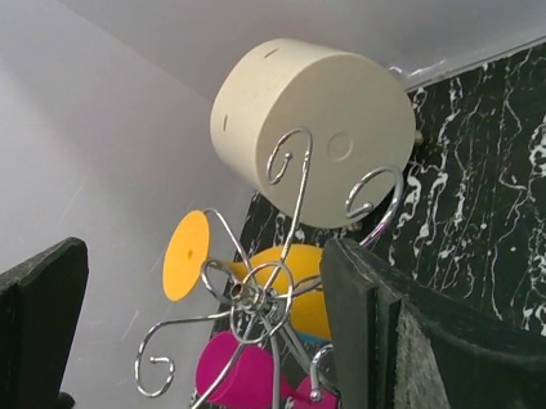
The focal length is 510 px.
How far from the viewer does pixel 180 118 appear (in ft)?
3.234

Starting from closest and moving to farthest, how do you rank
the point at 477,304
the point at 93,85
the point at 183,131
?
the point at 477,304 < the point at 93,85 < the point at 183,131

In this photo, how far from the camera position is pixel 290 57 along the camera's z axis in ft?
2.128

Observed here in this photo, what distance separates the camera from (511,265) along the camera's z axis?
564mm

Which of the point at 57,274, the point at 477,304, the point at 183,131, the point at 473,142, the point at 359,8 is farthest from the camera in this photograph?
the point at 183,131

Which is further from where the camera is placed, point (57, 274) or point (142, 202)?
point (142, 202)

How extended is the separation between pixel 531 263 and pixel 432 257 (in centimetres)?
12.0

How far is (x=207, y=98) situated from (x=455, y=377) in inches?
39.46

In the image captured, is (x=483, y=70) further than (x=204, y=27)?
No

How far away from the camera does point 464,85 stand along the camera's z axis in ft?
2.413

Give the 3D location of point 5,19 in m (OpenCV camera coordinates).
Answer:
(-0.439, -0.304, 0.787)

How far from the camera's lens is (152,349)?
2.907 ft

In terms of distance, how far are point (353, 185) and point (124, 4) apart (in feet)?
1.637

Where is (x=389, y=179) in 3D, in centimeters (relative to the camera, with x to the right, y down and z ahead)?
(16.1, -3.6, 72.2)

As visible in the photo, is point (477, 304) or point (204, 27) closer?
point (477, 304)

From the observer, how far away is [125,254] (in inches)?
34.47

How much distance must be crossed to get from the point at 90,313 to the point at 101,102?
0.369 meters

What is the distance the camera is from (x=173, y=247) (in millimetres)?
429

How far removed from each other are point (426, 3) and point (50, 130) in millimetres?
612

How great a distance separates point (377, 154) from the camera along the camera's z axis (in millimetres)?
696

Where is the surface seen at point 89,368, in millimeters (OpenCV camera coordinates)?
(-301, 269, 812)

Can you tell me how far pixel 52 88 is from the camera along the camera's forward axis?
32.51 inches

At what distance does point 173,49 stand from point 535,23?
0.579 meters
